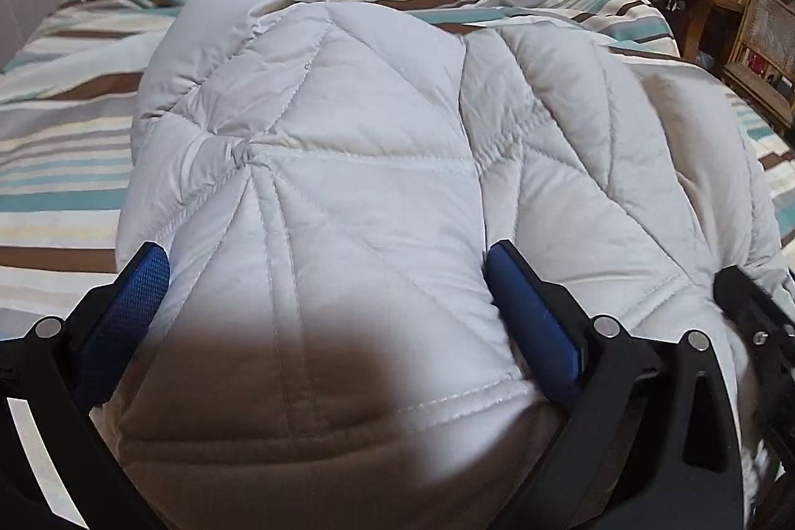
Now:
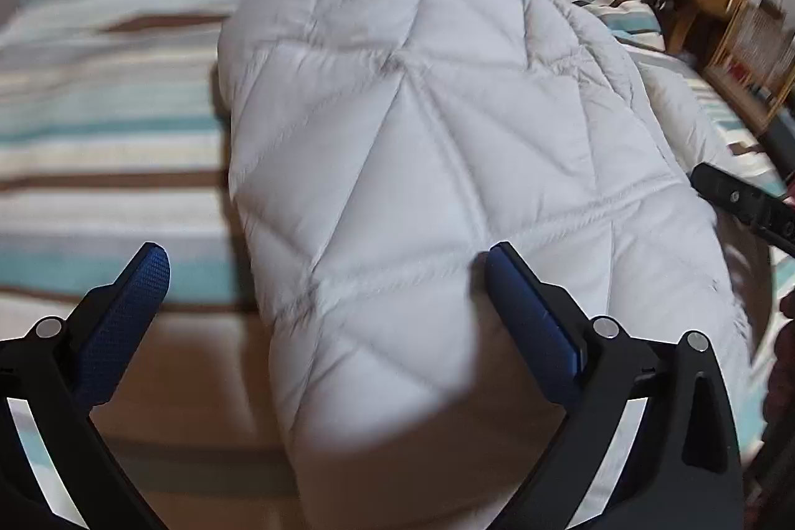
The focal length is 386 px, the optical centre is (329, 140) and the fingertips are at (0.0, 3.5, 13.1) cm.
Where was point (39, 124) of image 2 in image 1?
out of view
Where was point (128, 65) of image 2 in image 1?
[73, 132]
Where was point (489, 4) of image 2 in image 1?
[416, 51]
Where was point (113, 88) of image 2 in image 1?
[55, 157]
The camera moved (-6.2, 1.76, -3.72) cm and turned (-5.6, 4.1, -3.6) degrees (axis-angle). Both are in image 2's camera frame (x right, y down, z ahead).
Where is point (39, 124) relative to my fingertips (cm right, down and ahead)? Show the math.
Match in image 1: out of view, so can't triangulate
Estimated depth ≈ 24.1 cm
Right of the camera ≈ -22.9 cm
Down from the camera ≈ -1.3 cm
From the fingertips = (right, down, depth) - fingertips = (-22.9, -1.3, 24.1) - (0.0, 3.5, 13.1) = (-22.9, -4.8, 11.0) cm
Between the fingers? no
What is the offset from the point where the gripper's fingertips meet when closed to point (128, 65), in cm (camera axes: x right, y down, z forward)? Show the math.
Match in image 1: (73, 132)
Lens distortion: too large to triangulate
Estimated depth ≈ 30.1 cm
Right of the camera ≈ -17.7 cm
Down from the camera ≈ -6.6 cm
From the fingertips = (right, down, depth) - fingertips = (-17.7, -6.6, 30.1) - (0.0, 3.5, 13.1) = (-17.7, -10.1, 17.0) cm
Between the fingers? no
